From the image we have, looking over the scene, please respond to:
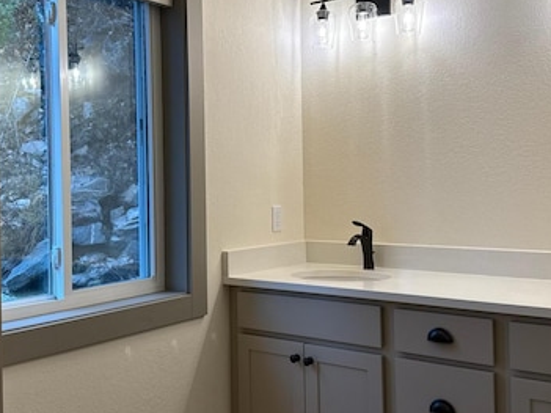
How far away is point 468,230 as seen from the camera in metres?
2.77

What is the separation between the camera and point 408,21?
9.34 ft

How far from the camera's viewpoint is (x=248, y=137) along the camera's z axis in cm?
291

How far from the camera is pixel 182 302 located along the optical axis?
2.59m

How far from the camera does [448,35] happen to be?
2.79 metres

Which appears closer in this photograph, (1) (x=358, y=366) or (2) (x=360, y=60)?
(1) (x=358, y=366)

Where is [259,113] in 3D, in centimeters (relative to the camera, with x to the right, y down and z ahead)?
(-7, -40, 297)

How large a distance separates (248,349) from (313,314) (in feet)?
1.19

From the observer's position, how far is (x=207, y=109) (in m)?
2.70

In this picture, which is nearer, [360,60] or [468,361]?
[468,361]

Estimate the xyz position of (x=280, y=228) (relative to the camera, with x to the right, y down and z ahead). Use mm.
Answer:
(21, 97, 3091)

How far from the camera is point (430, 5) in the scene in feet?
9.29

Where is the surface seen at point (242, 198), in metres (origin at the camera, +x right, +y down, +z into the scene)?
(-0.14, -0.03, 2.89)

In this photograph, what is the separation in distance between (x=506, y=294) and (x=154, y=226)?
1293mm

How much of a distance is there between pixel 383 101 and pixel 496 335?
1184 mm

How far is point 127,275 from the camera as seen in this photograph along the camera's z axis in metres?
2.57

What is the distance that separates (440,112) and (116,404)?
1674 millimetres

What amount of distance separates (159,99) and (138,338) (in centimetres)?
90

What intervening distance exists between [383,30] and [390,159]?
557 mm

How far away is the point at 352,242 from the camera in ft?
9.74
